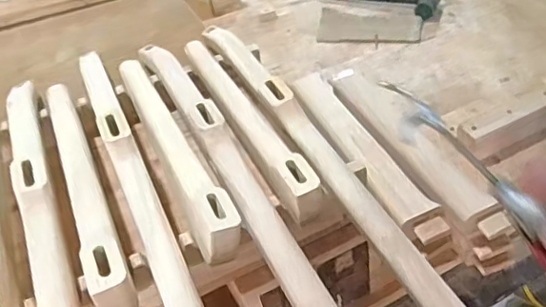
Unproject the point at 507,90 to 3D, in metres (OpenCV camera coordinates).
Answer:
(0.473, -0.129, 1.037)

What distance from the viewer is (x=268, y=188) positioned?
62.5 centimetres

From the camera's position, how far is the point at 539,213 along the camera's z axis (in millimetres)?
408

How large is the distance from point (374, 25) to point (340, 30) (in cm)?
8.2

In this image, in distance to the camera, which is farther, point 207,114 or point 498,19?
point 498,19

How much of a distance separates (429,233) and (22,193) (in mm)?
444

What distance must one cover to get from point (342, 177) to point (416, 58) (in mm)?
682

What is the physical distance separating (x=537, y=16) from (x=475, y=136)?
0.582 m

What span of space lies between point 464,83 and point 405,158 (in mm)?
470

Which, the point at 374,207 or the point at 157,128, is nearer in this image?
the point at 374,207

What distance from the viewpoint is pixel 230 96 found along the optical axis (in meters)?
0.740

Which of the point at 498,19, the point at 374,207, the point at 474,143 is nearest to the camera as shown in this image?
the point at 374,207

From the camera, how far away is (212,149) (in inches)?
25.75

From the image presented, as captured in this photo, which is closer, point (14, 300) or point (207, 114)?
point (14, 300)

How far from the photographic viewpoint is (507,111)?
918mm

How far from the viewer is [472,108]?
3.331ft

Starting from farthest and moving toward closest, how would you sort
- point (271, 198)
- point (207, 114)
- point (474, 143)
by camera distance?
point (474, 143)
point (207, 114)
point (271, 198)

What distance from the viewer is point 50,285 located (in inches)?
21.55

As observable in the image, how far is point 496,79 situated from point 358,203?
0.684 meters

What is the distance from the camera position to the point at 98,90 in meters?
0.795

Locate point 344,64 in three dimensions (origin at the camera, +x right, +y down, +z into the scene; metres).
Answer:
(0.166, -0.199, 1.215)

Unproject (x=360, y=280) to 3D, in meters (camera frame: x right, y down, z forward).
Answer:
(0.123, 0.174, 0.738)

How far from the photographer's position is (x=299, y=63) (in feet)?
4.071
